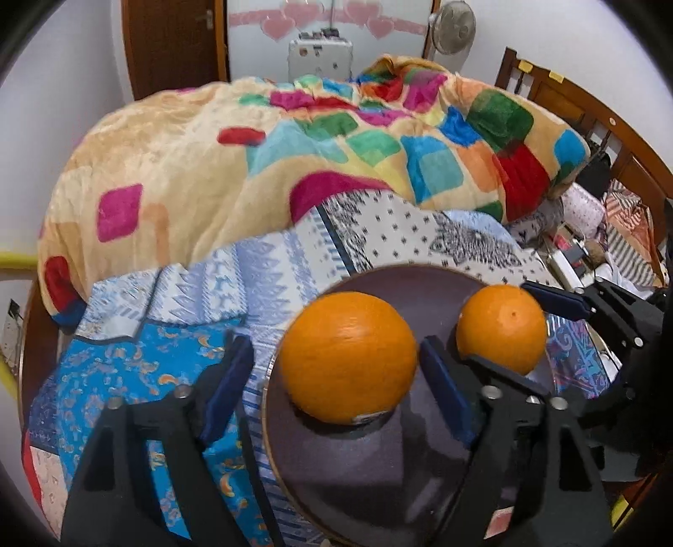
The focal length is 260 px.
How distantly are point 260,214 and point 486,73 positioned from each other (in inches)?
67.27

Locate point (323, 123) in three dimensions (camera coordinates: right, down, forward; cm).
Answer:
(-2.7, -28.5, 44.3)

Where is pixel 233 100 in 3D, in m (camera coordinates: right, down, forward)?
(-0.256, -0.420, 0.496)

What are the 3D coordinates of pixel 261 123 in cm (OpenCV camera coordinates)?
(-15.1, -29.4, 43.9)

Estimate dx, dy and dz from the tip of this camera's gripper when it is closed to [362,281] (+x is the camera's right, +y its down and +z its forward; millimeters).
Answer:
(17, -28, 43)

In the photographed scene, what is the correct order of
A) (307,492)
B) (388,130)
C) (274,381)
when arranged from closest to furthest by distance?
(307,492) → (274,381) → (388,130)

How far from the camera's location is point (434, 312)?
0.559 ft

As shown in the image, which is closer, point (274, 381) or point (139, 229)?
point (274, 381)

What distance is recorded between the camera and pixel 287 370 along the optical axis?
107mm

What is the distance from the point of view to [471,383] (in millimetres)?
76

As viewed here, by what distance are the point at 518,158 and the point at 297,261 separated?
19.45 inches

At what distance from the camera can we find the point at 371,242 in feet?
0.849

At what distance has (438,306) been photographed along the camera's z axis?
17.2 cm

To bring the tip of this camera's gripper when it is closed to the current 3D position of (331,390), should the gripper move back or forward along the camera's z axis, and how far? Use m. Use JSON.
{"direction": "back", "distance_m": 0.032}

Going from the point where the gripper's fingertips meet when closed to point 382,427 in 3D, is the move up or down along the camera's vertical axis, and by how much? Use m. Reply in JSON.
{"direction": "down", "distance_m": 0.055}

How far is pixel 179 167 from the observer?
0.297 meters

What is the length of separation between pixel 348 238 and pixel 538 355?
7.63 inches

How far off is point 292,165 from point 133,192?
0.242m

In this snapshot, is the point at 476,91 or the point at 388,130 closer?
the point at 388,130

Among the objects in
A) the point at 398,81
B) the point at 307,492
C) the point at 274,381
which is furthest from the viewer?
the point at 398,81

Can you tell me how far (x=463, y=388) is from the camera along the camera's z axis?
74mm

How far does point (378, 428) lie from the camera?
0.416 ft

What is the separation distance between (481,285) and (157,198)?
380 millimetres

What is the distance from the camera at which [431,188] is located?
1.241 feet

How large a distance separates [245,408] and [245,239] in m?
0.183

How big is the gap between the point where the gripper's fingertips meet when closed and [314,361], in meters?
0.032

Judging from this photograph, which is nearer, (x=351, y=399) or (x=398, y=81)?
(x=351, y=399)
